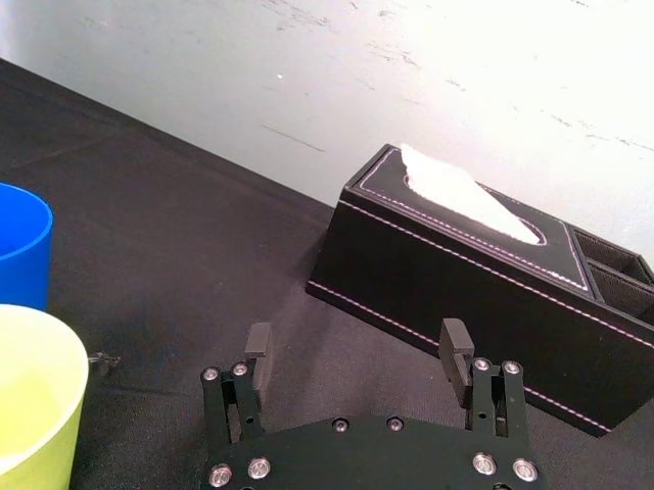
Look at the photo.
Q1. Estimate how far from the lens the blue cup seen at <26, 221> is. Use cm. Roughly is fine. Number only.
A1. 19

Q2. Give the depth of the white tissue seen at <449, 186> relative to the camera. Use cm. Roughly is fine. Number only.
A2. 30

